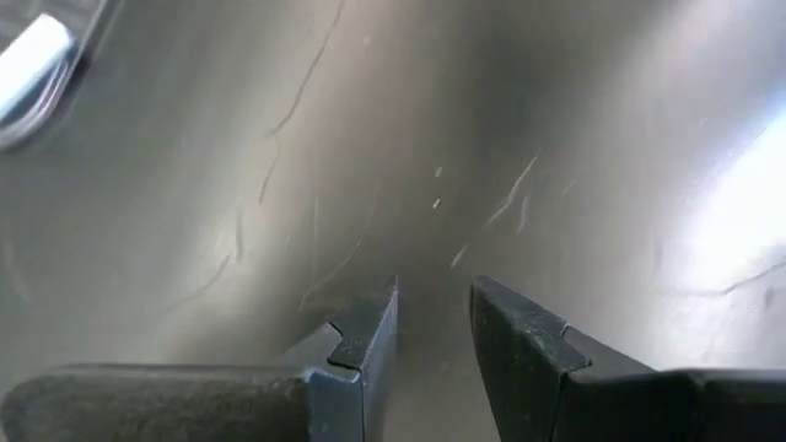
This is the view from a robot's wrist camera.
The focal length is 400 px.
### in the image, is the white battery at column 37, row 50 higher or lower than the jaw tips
Higher.

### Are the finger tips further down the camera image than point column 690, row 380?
No.

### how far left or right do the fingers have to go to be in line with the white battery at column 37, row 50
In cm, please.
Left by 13.0 cm.

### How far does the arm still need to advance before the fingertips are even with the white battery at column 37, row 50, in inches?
About 1.8 in.

